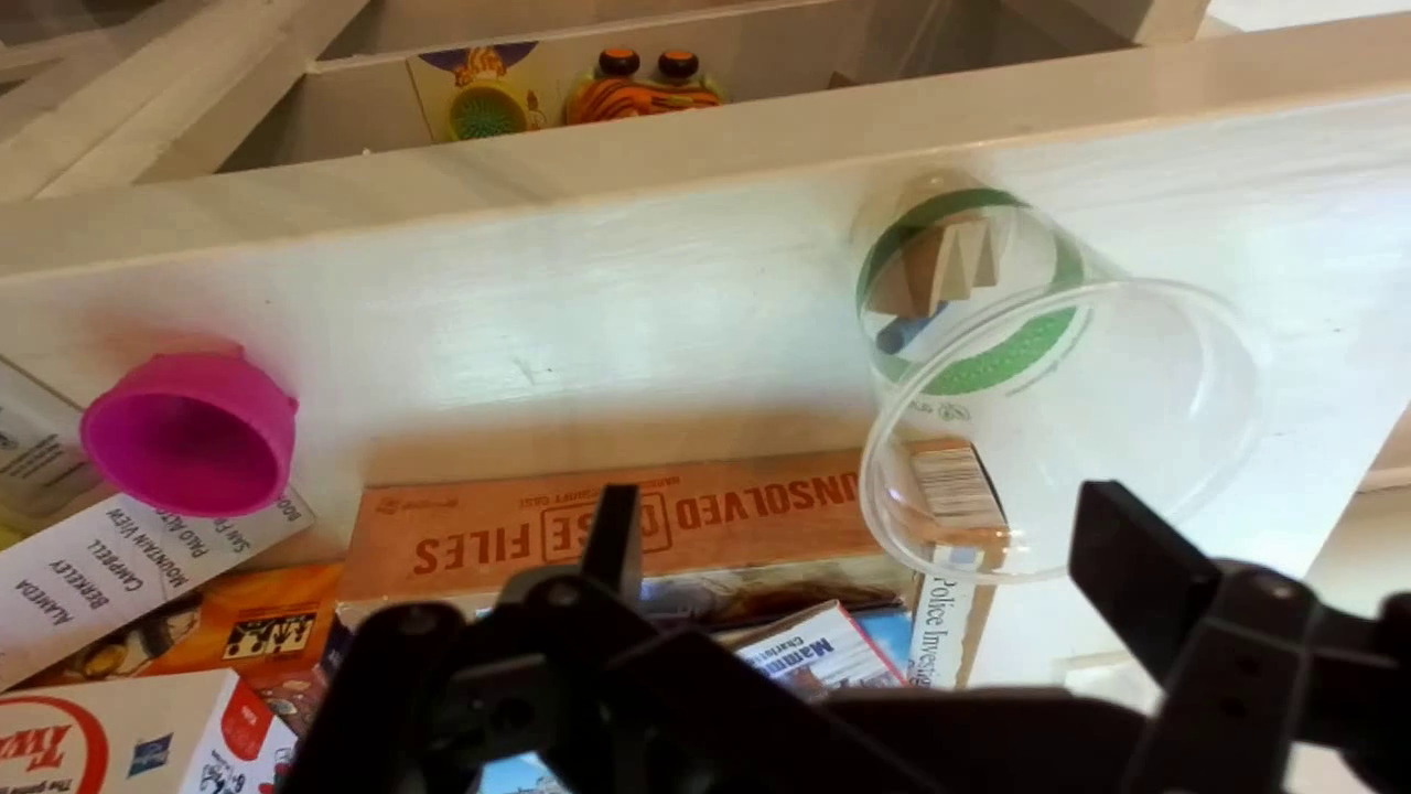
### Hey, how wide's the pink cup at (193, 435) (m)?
I'd say 0.06 m.

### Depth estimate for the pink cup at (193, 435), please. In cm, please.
About 29 cm from the camera.

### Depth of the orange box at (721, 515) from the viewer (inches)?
Around 12 in.

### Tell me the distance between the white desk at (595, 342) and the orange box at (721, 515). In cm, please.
About 8 cm apart.

